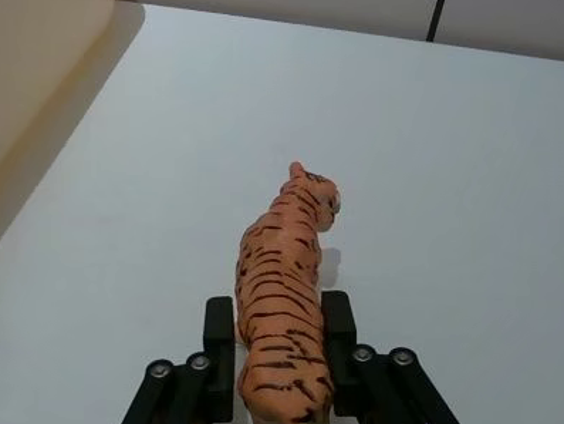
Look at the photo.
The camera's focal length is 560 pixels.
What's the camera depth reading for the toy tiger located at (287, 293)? 15.9cm.
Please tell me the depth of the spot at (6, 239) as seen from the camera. 22.4cm.
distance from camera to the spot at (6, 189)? 24.2cm.
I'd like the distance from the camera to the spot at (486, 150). 29.9cm.
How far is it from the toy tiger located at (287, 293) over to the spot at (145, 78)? 19.3cm.
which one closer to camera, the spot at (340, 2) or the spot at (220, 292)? The spot at (220, 292).
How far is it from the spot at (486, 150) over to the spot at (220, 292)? 16.8cm.
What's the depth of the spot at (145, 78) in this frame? 30.7cm.
